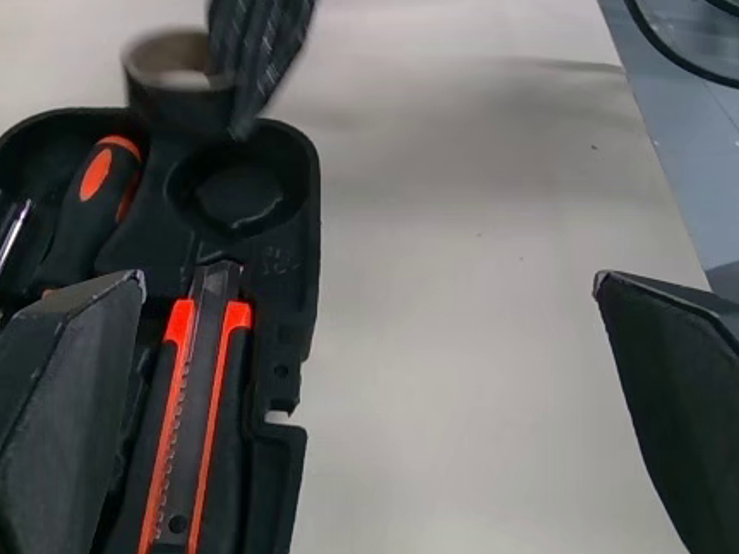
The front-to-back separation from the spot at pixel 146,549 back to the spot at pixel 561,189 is 120 mm.
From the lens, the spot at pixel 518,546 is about 217 mm away.
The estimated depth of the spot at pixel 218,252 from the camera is 259 mm.
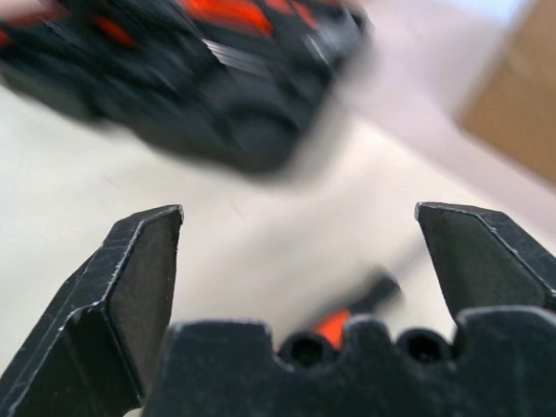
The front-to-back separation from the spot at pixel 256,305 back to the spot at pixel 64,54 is 80 mm.
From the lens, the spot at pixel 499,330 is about 51 mm away.
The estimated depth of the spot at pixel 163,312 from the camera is 80 mm.
